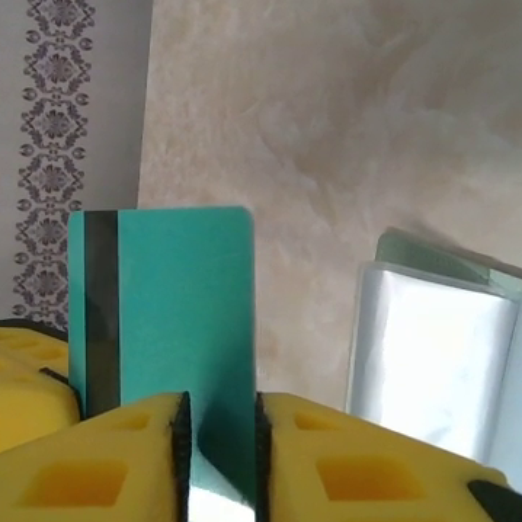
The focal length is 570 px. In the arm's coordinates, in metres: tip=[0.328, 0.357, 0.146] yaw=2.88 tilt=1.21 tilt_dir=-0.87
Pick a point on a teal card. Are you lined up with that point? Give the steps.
Teal card: pixel (176, 300)
Going straight down, the gripper lands at: (223, 420)
Offset right in the picture ≈ -0.009 m
Offset up in the picture ≈ 0.019 m
Picture right, in the arm's axes = (cos(yaw), sin(yaw)) = (cos(2.88), sin(2.88)) = (-0.966, 0.259)
Picture up, in the arm's axes = (-sin(yaw), cos(yaw)) = (-0.259, -0.966)
Move = offset right · picture right + offset up · picture up = -0.009 · (-0.966, 0.259) + 0.019 · (-0.259, -0.966) = (0.004, -0.021) m
Target = tip + move = (0.328, 0.357) + (0.004, -0.021) = (0.332, 0.336) m
Length of the move = √(0.004² + (-0.021)²) = 0.021 m
Lined up (within 0.02 m)? 0.021 ≥ 0.02, so no
